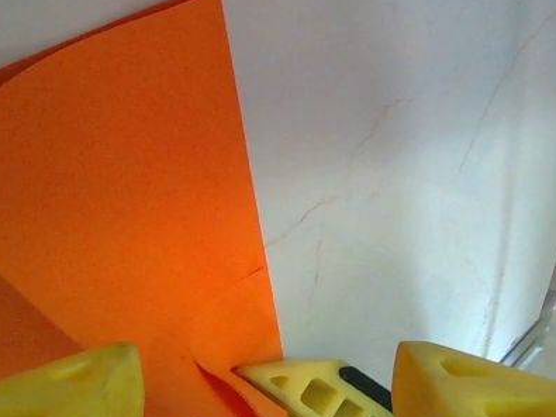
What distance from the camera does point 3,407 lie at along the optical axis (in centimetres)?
7.2

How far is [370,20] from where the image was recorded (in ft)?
0.67

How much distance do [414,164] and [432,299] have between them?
11.9 centimetres

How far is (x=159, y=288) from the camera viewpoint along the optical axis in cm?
17.1

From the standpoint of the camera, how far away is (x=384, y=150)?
246 millimetres

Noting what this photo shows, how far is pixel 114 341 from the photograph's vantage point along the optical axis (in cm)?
16.5

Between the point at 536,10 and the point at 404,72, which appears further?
the point at 536,10

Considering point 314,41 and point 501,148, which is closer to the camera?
point 314,41

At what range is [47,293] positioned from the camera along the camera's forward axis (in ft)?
0.46

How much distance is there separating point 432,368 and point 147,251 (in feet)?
0.33

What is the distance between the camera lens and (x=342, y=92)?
0.21 m

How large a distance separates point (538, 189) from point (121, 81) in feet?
1.35

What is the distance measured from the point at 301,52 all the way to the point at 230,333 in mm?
102

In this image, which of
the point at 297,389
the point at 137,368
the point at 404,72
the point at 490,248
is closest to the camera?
the point at 137,368

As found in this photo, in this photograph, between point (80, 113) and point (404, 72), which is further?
point (404, 72)

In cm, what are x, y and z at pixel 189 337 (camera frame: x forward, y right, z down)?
(18.8, -3.0, 4.3)

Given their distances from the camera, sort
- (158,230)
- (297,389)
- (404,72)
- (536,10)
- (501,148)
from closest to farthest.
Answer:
1. (158,230)
2. (297,389)
3. (404,72)
4. (536,10)
5. (501,148)

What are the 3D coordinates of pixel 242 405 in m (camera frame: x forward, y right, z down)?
(0.205, -0.013, 0.070)

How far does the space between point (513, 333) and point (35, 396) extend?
0.56m

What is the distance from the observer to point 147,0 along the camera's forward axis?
0.434 feet

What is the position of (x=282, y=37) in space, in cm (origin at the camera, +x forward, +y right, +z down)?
(17.3, 0.1, -5.4)

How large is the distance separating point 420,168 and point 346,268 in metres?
0.07

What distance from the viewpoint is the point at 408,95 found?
0.25 meters
